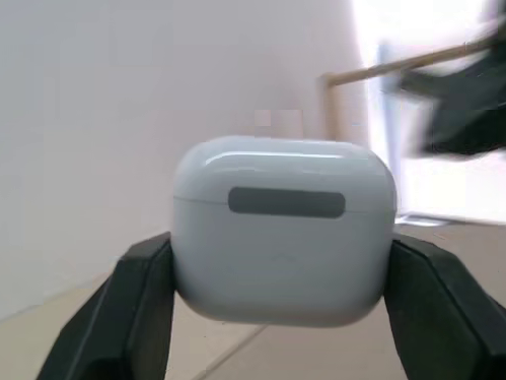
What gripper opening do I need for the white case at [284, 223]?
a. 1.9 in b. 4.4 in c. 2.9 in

a.

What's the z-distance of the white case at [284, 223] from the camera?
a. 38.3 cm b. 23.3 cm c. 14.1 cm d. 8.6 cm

d.

